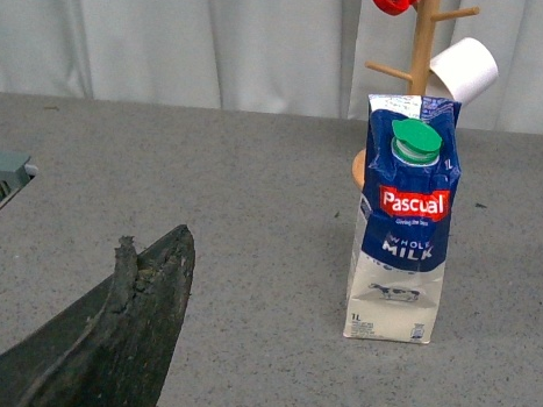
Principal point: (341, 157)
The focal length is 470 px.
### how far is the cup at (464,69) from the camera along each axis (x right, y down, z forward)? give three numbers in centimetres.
13.5, -9.9, 50.9

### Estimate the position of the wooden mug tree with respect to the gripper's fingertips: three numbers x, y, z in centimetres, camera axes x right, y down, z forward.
7.8, -17.3, 36.6

